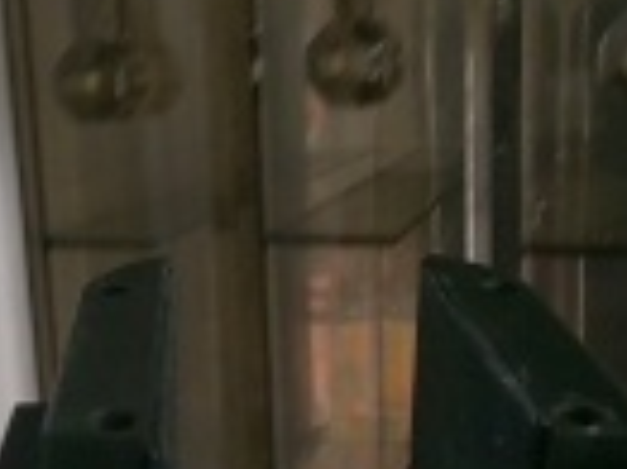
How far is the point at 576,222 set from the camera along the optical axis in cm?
12.9

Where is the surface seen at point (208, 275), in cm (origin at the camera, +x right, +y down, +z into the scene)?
(-1.4, 0.5, 13.7)

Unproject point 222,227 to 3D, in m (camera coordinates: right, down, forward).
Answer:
(-0.012, -0.001, 0.137)

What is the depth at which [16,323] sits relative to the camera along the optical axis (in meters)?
0.150

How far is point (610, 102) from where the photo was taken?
0.125m

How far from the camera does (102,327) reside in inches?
3.45

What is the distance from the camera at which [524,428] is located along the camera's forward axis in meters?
0.077

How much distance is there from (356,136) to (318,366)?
2.9 cm

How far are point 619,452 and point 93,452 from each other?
0.121 ft

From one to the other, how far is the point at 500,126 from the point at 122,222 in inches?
2.06

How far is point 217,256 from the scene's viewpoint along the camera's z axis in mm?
138

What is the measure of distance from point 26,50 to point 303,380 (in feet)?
0.195

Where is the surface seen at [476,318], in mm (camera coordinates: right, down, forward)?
(14, 7, 92)

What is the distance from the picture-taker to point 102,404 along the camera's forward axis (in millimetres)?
75

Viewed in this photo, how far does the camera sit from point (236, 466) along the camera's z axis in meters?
0.139

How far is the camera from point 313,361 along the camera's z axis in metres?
0.130
